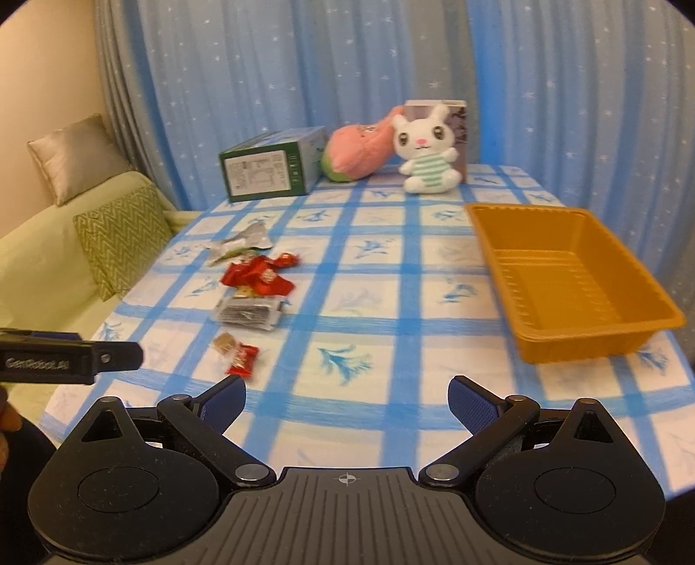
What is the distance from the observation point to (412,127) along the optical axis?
575 mm

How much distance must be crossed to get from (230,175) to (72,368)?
666 millimetres

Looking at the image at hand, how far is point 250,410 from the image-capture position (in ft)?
0.913

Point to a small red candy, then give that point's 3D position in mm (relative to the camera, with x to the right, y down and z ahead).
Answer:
[242,360], at (-101, 58, 309)

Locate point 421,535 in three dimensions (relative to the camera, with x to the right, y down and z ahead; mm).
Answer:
(12, 37, 41)

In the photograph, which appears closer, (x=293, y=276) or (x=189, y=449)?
(x=189, y=449)

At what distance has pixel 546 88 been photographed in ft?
1.923

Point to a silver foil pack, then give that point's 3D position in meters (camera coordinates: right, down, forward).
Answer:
(239, 240), at (-0.173, -0.099, 0.511)

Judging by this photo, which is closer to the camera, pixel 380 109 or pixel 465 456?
pixel 465 456

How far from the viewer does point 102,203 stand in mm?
1031

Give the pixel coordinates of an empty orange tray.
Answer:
(565,278)

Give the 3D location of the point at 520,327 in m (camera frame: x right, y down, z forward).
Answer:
(0.139, 0.021, 0.234)

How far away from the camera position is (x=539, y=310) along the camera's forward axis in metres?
0.332

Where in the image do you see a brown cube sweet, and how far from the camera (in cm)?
(224, 343), 34.0 cm

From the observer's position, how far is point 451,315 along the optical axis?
1.144 ft

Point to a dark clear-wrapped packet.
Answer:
(250, 312)

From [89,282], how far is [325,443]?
4.296ft

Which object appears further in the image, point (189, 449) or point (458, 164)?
point (458, 164)

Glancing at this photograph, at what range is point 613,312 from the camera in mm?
303

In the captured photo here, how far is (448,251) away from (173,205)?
1432 millimetres

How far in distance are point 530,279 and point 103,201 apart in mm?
1464

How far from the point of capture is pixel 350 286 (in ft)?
1.354
